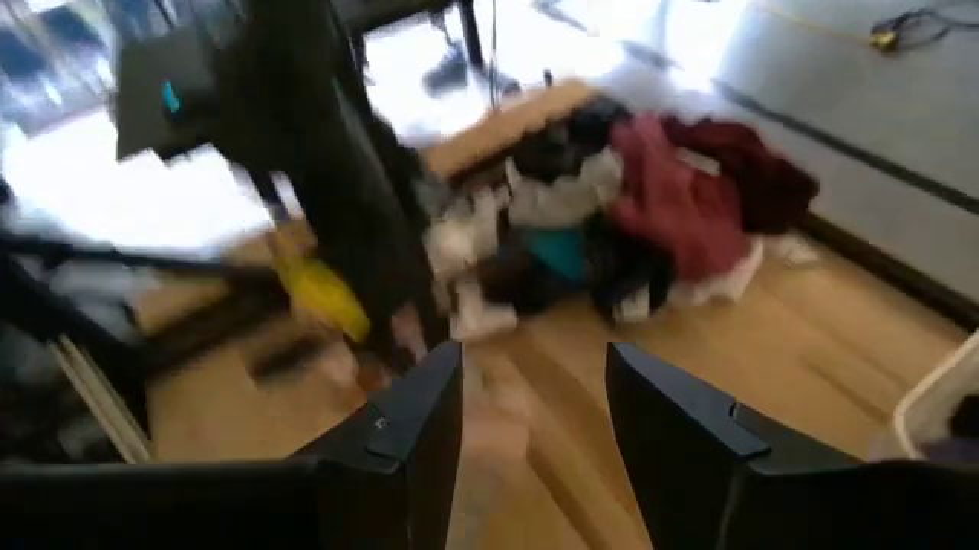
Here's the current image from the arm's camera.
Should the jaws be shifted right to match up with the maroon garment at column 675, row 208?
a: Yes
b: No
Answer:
a
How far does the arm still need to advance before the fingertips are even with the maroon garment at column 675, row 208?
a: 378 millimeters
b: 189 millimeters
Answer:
a
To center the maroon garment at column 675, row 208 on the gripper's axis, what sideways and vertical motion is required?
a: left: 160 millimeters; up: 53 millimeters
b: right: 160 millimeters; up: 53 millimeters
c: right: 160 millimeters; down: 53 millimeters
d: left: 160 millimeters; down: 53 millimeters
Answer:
c
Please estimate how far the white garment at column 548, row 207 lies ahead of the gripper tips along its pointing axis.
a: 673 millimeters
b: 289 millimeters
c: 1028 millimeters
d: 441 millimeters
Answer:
d
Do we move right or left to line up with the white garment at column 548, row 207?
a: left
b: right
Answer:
b
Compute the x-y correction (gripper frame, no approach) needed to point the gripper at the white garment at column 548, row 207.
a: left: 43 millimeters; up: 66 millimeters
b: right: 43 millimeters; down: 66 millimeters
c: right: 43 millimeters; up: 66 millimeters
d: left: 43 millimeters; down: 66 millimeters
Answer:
b
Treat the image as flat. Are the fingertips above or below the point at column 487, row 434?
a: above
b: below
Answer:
a
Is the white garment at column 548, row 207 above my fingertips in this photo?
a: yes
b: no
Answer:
a
